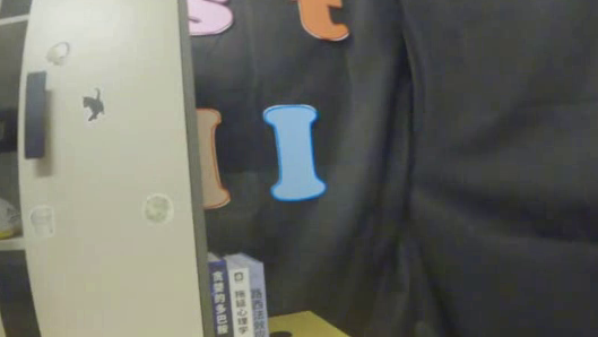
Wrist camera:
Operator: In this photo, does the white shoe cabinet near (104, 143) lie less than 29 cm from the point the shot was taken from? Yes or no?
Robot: No
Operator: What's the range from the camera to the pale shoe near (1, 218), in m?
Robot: 0.427 m
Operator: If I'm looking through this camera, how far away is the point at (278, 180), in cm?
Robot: 103.9 cm
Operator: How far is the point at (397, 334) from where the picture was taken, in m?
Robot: 1.152 m
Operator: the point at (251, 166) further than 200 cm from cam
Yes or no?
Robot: No
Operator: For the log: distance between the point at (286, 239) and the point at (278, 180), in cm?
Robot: 19.4 cm
